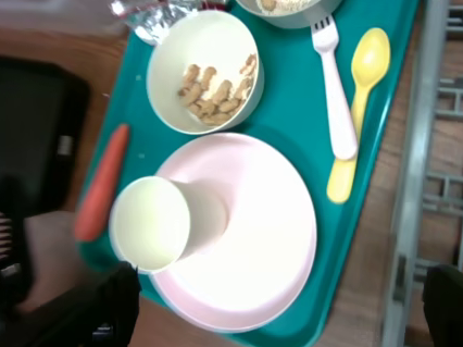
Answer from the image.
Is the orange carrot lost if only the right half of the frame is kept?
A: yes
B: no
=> A: yes
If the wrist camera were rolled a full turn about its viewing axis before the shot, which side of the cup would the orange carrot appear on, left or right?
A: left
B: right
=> A: left
